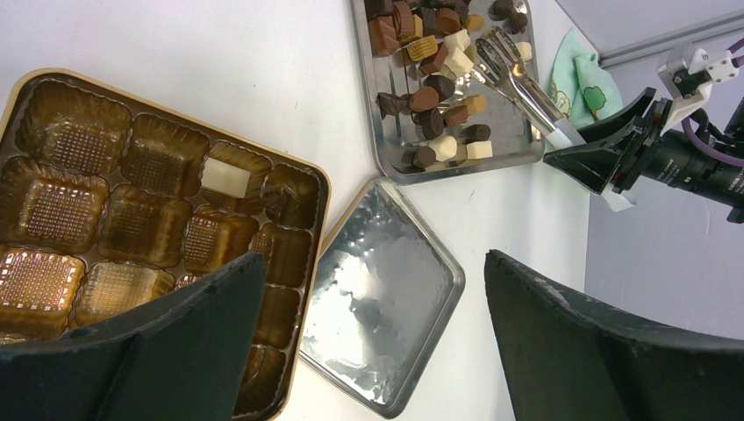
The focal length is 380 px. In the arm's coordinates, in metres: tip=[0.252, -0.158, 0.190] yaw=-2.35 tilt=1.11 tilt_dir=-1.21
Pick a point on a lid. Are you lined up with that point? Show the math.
Lid: at (389, 287)
Spot straight below the gripper: (222, 249)
Gap right in the image ≈ 0.167 m
Gap up in the image ≈ -0.042 m
Image right, in the arm's axes = (cos(yaw), sin(yaw)) = (cos(-2.35), sin(-2.35)) = (-0.703, -0.711)
Image up, in the arm's axes = (-sin(yaw), cos(yaw)) = (0.711, -0.703)
Move = gap right × image right + gap up × image up = 0.167 × (-0.703, -0.711) + (-0.042) × (0.711, -0.703) = (-0.147, -0.089) m
New position = tip + move = (0.252, -0.158) + (-0.147, -0.089) = (0.105, -0.247) m
Length of the move = √((-0.147)² + (-0.089)²) = 0.172 m
Lined up (within 0.02 m)? 0.172 ≥ 0.02, so no
